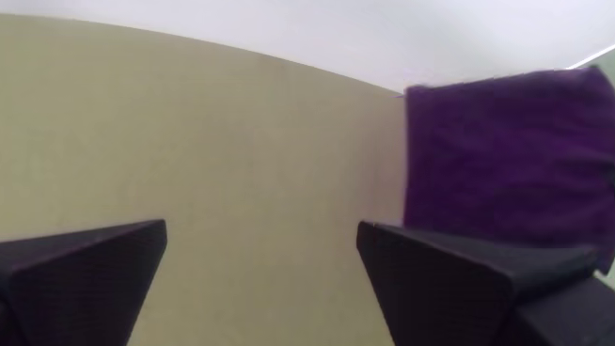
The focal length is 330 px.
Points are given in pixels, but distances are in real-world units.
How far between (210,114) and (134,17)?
254mm

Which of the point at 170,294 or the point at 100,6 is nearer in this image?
the point at 170,294

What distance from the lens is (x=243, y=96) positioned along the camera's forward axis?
386 millimetres

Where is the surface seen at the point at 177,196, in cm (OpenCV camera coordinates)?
(-13.2, 2.5, 31.3)

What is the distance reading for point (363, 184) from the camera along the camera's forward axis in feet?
1.558

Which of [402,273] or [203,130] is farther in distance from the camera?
[203,130]

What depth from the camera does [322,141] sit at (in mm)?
447

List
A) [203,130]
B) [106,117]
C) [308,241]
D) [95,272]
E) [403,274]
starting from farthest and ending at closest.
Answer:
[308,241] → [203,130] → [106,117] → [403,274] → [95,272]

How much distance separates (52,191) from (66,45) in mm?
164

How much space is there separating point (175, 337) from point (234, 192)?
6.74 inches

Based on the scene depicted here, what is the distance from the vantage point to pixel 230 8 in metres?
0.460

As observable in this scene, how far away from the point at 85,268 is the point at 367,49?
0.661m

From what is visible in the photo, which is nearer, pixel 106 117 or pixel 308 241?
pixel 106 117

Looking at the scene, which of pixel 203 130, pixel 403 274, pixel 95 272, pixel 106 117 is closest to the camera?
pixel 95 272

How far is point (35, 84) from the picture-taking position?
0.237m

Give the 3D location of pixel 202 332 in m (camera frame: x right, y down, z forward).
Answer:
(-0.102, 0.168, 0.295)

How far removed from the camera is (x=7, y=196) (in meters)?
0.205

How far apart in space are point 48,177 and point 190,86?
190 mm

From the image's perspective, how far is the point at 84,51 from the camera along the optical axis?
0.275m

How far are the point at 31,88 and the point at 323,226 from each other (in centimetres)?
38.1

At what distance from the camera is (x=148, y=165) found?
301 millimetres

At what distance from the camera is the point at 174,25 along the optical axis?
0.465 m

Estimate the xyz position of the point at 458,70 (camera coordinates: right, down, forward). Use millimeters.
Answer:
(403, -257, 755)
